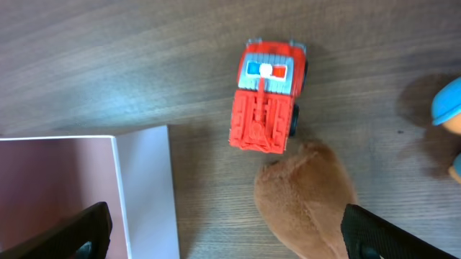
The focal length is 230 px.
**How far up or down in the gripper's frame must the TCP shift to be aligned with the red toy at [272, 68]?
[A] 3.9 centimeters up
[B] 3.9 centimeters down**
A

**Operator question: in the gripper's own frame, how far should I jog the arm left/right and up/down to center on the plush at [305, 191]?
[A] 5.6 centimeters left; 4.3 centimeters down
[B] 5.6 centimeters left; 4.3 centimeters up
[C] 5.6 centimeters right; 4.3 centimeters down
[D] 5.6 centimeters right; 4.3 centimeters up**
C

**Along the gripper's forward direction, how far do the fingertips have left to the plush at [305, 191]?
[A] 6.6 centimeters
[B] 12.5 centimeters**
A

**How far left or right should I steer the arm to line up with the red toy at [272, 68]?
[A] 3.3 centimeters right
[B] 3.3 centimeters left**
A

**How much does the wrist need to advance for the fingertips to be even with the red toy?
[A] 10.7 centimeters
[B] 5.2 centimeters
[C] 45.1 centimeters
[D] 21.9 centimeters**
A

